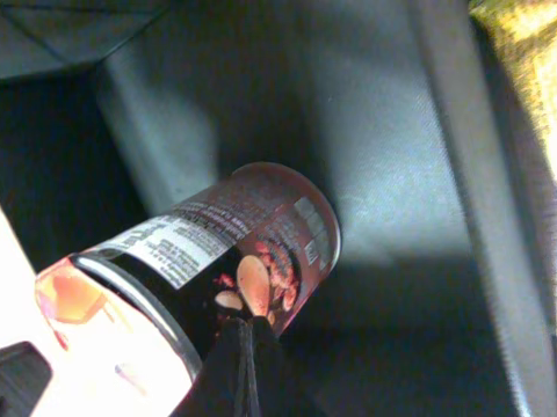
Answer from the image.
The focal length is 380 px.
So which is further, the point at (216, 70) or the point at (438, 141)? The point at (216, 70)
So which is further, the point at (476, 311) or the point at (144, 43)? The point at (144, 43)
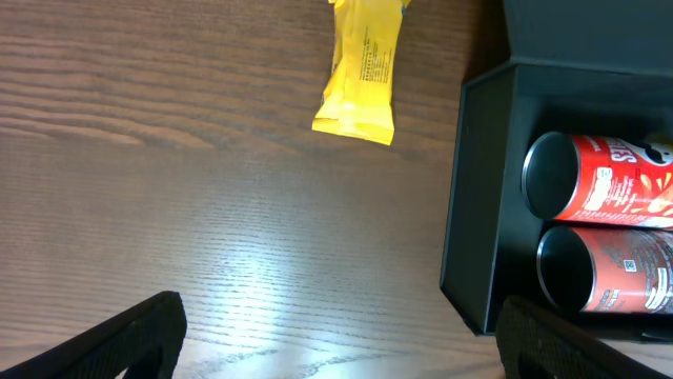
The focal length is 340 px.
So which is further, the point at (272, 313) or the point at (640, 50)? The point at (272, 313)
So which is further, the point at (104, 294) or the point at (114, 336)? The point at (104, 294)
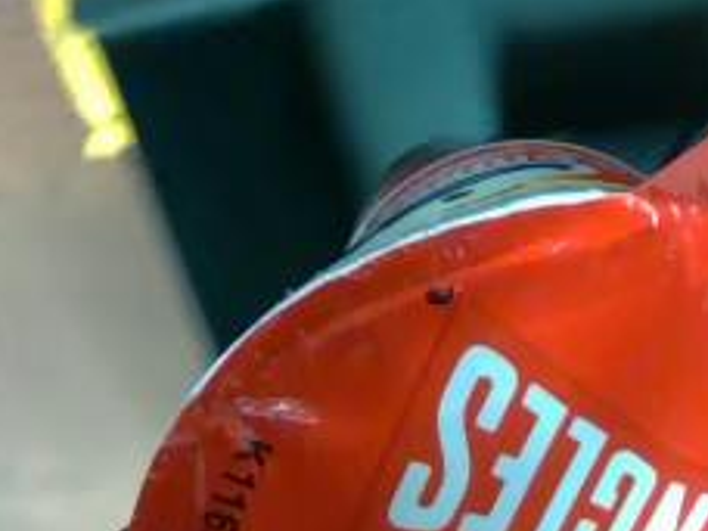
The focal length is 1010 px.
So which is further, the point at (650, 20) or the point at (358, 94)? The point at (358, 94)
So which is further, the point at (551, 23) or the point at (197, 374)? The point at (197, 374)
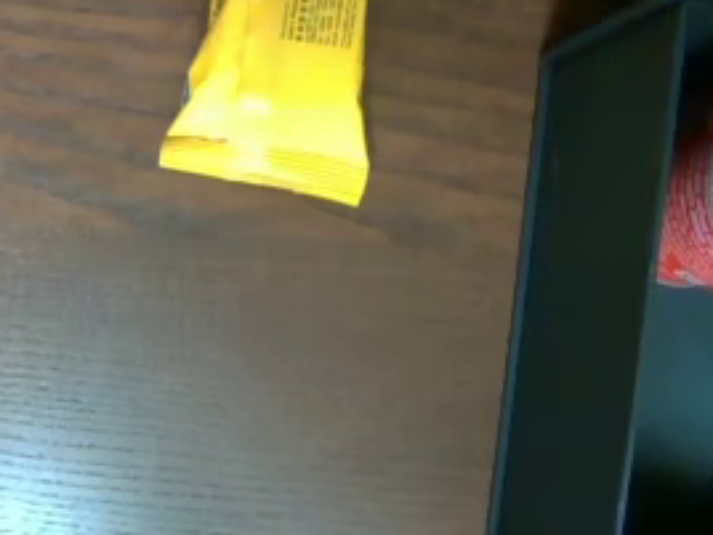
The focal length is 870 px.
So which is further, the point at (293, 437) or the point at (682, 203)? The point at (293, 437)
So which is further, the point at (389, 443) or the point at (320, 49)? The point at (389, 443)
